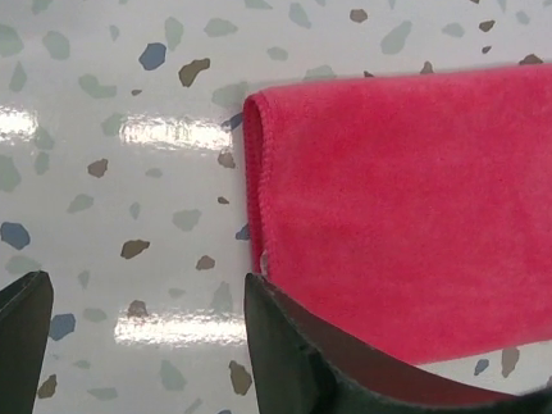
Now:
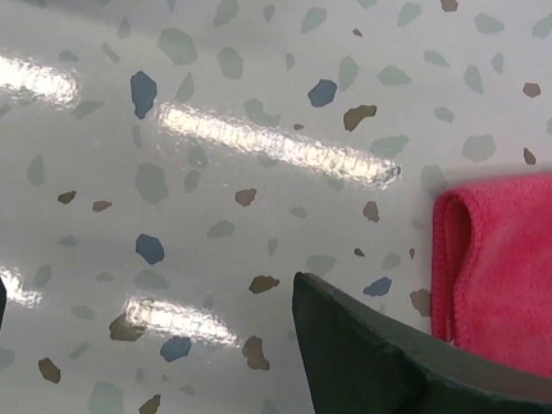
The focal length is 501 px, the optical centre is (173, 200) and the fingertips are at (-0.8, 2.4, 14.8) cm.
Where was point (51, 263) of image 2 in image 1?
out of view
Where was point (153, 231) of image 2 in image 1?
[14, 217]
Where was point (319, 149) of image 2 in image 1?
[161, 109]
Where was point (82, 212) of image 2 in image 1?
out of view
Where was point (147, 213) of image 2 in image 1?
[5, 201]
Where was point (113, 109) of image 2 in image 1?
out of view
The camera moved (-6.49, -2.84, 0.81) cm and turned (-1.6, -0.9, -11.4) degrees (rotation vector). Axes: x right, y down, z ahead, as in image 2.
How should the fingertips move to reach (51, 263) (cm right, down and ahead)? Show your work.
In image 1: out of view, so can't triangulate
Depth by eye ≈ 23.5 cm
Right of the camera = (x − centre x) × depth / focal length = (51 − 173) × 23.5 / 501 = -5.7 cm
Down from the camera = (y − centre y) × depth / focal length = (263 − 200) × 23.5 / 501 = 3.0 cm
Offset = (right, down, depth) − fingertips = (-5.7, 3.0, 23.5) − (-0.8, 2.4, 14.8) = (-4.9, 0.6, 8.7) cm
If I closed now, would that point be between the fingertips? no
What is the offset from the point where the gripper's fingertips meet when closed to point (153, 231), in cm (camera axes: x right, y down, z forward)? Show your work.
In image 1: (14, 217)
Lens distortion: small
Without the rotation = (14, 217) rotated by (1.6, 0.9, 11.4) degrees = (24, 172)
Disparity in x = 24 − 153 = -129 px
Pixels from centre = 24 − 173 = -149 px
Depth = (focal length × move right − pixels from centre × move ahead) / disparity = (501 × (-6.49) − (-149) × 0.81) / (-129) = (-3251.49 − (-120.69)) / (-129) = -3130.8 / (-129) = 24.3 cm
Right of the camera = (x − centre x) × depth / focal length = (153 − 173) × 24.3 / 501 = -1.0 cm
Down from the camera = (y − centre y) × depth / focal length = (231 − 200) × 24.3 / 501 = 1.5 cm
Offset = (right, down, depth) − fingertips = (-1.0, 1.5, 24.3) − (-0.8, 2.4, 14.8) = (-0.2, -0.9, 9.5) cm
If I closed now, would that point be between the fingertips? no
